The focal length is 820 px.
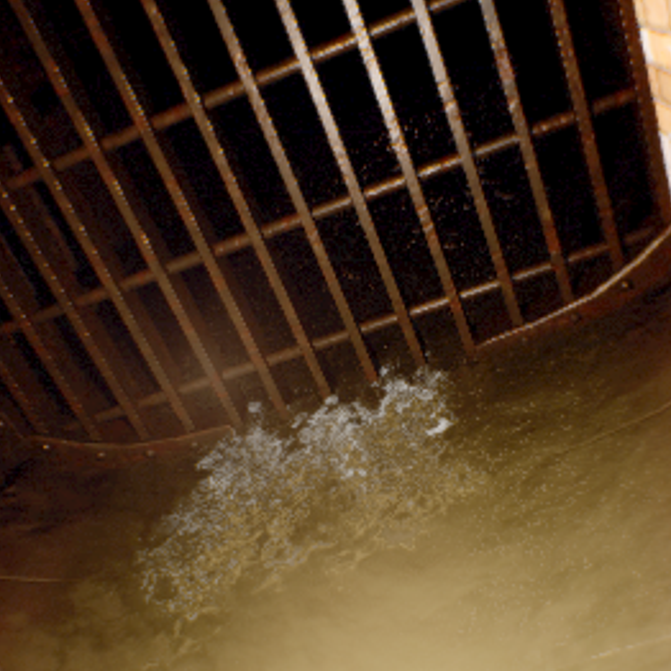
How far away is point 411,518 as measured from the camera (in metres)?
3.89

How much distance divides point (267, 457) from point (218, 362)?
66 cm

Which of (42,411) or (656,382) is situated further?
(42,411)

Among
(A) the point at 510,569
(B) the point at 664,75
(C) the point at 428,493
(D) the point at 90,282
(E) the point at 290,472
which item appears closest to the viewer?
(B) the point at 664,75

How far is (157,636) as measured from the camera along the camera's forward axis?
361 centimetres

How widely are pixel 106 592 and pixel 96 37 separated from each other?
2745 mm

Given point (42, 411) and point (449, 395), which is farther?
point (42, 411)

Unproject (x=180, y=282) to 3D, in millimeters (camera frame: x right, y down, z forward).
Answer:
(-896, -265, 4911)

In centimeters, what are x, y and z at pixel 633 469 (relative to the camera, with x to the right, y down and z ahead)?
(124, 57, 330)

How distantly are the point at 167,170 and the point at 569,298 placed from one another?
2280 mm

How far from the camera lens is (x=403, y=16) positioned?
13.7 feet

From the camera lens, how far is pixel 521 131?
4.26 metres

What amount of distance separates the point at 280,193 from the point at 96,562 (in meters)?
7.85

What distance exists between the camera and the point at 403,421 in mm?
4814

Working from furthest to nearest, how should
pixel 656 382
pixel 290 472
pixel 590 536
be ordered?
pixel 290 472 → pixel 656 382 → pixel 590 536

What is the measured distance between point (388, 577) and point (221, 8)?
2.80 metres

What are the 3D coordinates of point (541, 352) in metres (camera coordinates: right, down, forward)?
(1.17, 0.13, 4.61)

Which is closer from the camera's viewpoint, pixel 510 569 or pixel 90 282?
pixel 510 569

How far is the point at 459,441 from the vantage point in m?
4.36

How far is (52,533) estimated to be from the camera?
4606 millimetres

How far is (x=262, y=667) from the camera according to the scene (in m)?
3.34

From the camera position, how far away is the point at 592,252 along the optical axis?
4.54 meters

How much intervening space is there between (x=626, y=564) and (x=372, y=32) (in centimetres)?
280
